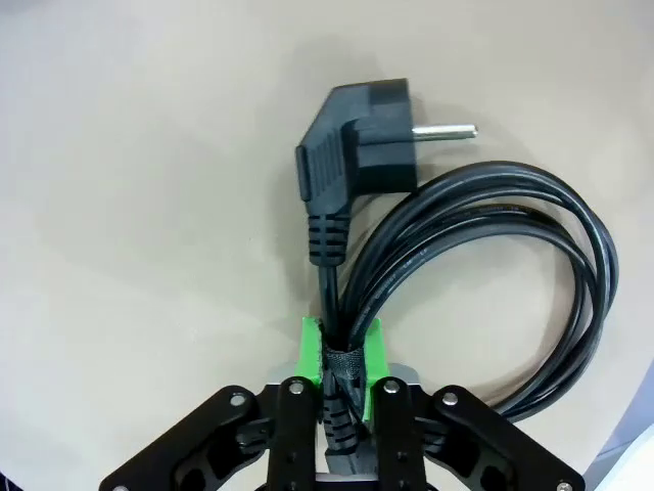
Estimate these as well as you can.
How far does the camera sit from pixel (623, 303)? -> Roughly 164 millimeters.
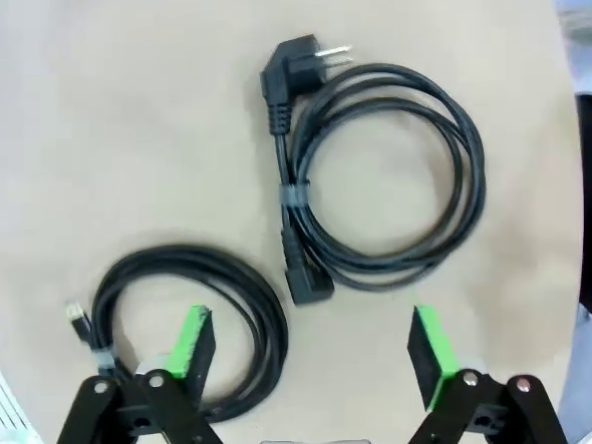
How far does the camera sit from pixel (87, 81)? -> Roughly 215 millimeters.
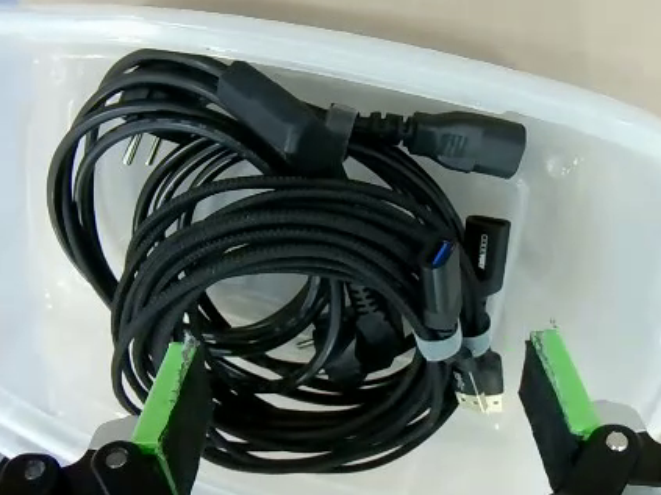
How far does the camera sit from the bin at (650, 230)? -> Roughly 240 millimeters.
